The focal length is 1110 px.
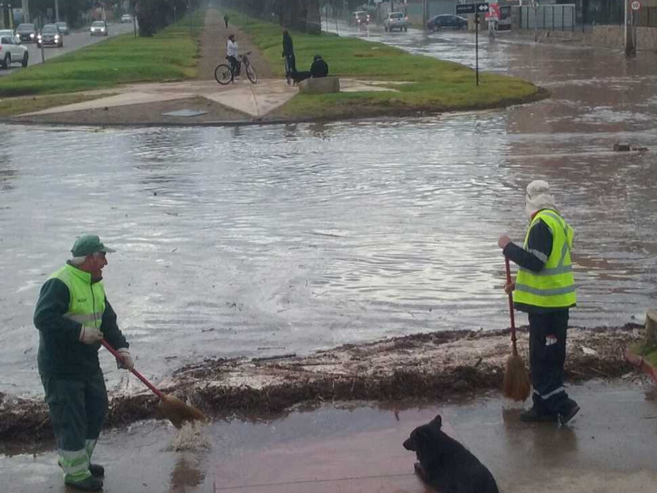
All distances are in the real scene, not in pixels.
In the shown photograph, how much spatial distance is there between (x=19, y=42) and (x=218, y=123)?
3355 centimetres

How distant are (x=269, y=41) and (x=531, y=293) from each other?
65.8m

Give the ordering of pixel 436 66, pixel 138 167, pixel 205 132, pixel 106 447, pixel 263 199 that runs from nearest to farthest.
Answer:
pixel 106 447 < pixel 263 199 < pixel 138 167 < pixel 205 132 < pixel 436 66

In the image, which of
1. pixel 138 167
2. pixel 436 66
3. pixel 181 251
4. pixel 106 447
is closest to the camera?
pixel 106 447

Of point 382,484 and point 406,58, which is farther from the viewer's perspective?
point 406,58

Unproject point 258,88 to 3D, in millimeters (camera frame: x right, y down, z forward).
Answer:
(-2237, -5022, 35318)

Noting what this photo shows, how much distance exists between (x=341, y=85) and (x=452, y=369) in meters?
28.1

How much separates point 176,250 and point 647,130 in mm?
13600

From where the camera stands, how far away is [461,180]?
17.2 m

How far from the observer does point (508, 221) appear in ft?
44.8

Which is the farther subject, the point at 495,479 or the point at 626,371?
the point at 626,371

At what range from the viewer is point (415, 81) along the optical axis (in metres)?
35.5

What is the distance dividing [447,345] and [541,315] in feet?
6.17

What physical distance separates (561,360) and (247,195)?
33.5 ft

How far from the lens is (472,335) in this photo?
8.84m

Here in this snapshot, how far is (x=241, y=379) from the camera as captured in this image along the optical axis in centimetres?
763

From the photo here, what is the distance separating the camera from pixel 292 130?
84.2ft

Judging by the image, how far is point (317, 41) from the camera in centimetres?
6582

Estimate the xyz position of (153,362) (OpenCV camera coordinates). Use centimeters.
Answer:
(-137, 91, 862)

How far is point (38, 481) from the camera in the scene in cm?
614

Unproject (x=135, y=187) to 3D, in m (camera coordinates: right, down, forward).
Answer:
(-3.06, -0.94, 17.56)

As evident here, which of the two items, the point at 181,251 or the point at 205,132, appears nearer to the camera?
the point at 181,251

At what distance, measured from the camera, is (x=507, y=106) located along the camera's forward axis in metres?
29.4
